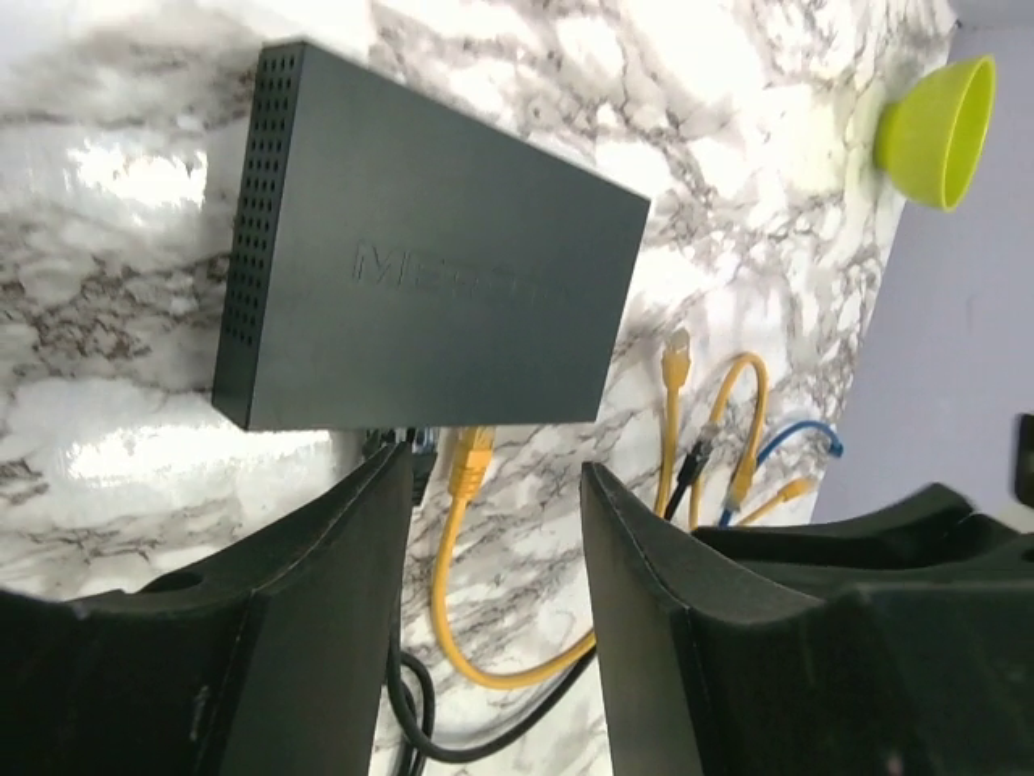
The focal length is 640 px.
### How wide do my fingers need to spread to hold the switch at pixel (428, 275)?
0.097 metres.

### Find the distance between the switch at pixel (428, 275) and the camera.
0.194 metres.

